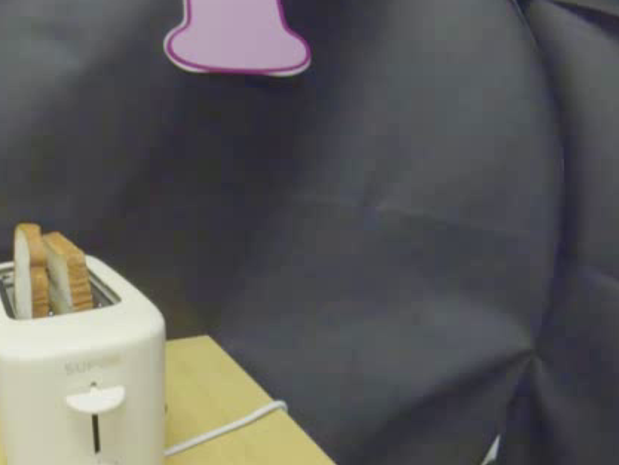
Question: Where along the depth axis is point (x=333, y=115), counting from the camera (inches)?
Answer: ~21.8 in

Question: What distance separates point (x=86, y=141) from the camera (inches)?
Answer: ~17.5 in

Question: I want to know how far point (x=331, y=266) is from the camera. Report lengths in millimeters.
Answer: ~589 mm

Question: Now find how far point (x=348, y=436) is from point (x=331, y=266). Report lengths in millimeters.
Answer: ~241 mm

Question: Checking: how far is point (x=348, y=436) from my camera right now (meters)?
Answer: ~0.596 m

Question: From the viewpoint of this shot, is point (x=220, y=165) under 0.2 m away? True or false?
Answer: false

